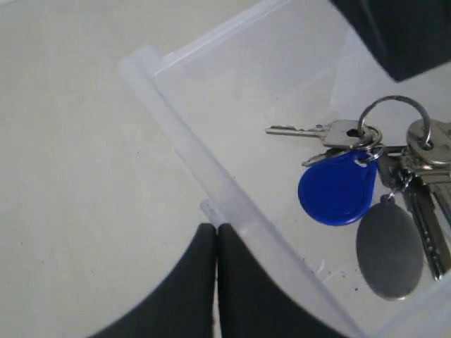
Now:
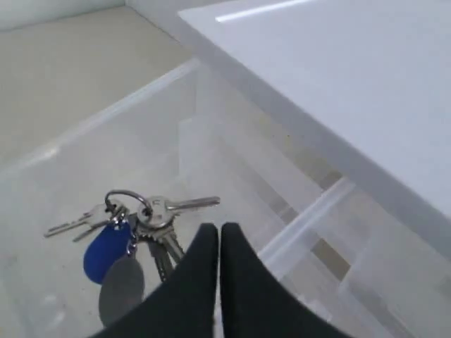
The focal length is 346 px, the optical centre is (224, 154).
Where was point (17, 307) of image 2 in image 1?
[149, 223]
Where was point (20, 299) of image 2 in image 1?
[151, 216]
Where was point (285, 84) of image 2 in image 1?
out of view
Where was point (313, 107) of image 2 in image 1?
out of view
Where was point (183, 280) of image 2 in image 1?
on the gripper
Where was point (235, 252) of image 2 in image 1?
on the gripper
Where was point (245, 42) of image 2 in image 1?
out of view
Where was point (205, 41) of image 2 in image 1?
out of view
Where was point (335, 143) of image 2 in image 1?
out of view
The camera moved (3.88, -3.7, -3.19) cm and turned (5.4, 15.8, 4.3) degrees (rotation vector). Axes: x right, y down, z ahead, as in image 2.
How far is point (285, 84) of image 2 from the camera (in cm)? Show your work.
Match in image 1: out of view, so can't triangulate
Depth by eye ~ 19.1 cm
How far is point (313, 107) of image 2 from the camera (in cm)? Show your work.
Match in image 1: out of view, so can't triangulate
Depth by eye ~ 17.6 cm
